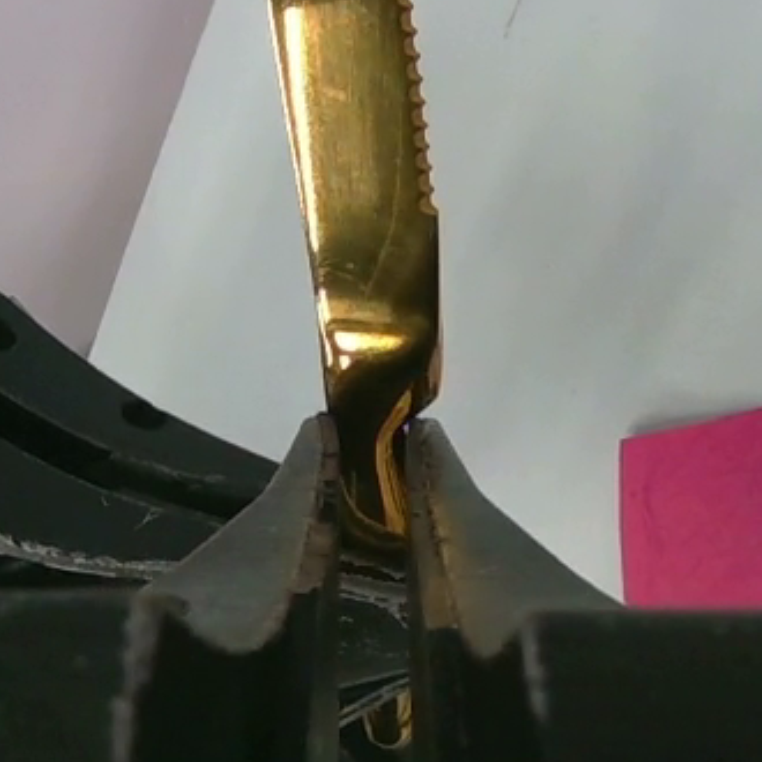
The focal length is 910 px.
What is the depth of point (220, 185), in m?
0.567
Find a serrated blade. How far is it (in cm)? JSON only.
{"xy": [354, 146], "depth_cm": 11.6}
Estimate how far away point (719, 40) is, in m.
0.353
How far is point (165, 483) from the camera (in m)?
0.169
